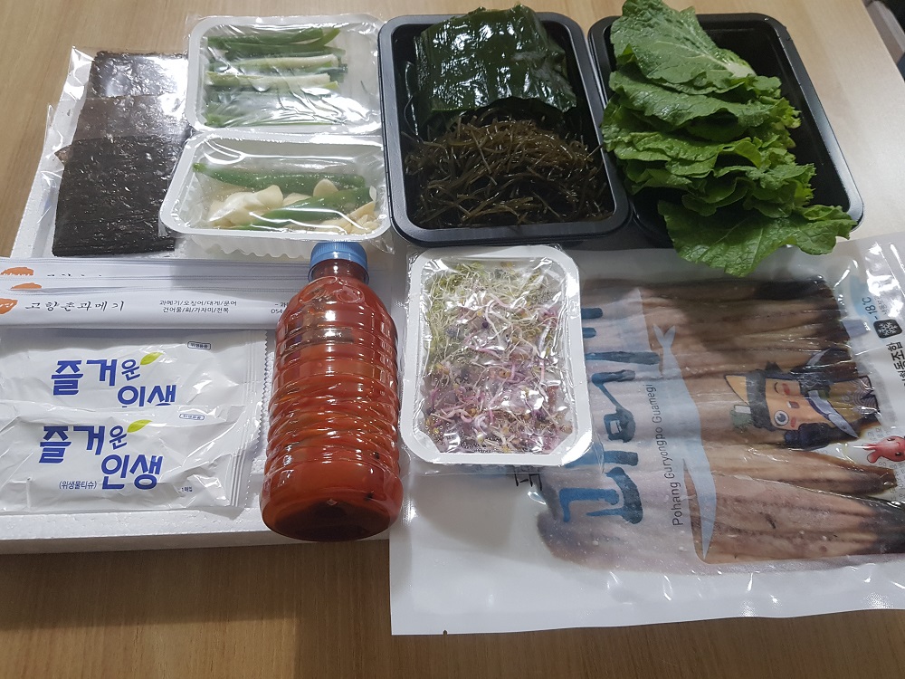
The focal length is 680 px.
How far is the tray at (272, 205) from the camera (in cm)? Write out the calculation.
Endpoints: (161, 202), (389, 210)
Real span ≈ 14.9 cm
Span in pixels = √((389 − 161)² + (210 − 202)²) = 228 px
Distance from the camera = focal length × real span ÷ span in pixels = 680 × 14.9 ÷ 228 = 44.4 cm
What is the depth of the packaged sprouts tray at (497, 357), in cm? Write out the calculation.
Endpoints: (495, 247), (495, 466)
Real span ≈ 12.6 cm
Span in pixels = 466 − 247 = 219 px
Distance from the camera = focal length × real span ÷ span in pixels = 680 × 12.6 ÷ 219 = 39.1 cm
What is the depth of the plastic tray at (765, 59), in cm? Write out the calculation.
Endpoints: (590, 28), (862, 221)
Real span ≈ 23.9 cm
Span in pixels = √((862 − 590)² + (221 − 28)²) = 334 px
Distance from the camera = focal length × real span ÷ span in pixels = 680 × 23.9 ÷ 334 = 48.7 cm
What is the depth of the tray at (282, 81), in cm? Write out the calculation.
Endpoints: (187, 71), (377, 74)
Real span ≈ 13.8 cm
Span in pixels = √((377 − 187)² + (74 − 71)²) = 190 px
Distance from the camera = focal length × real span ÷ span in pixels = 680 × 13.8 ÷ 190 = 49.4 cm
